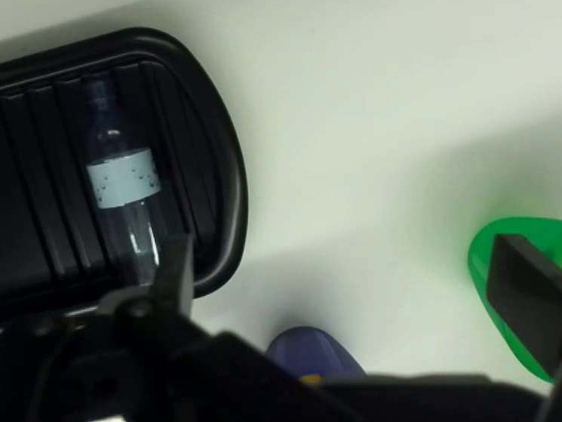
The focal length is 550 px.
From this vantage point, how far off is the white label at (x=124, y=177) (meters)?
0.298 m

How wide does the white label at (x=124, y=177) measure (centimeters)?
2.5 cm

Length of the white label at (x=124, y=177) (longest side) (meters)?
0.035 m

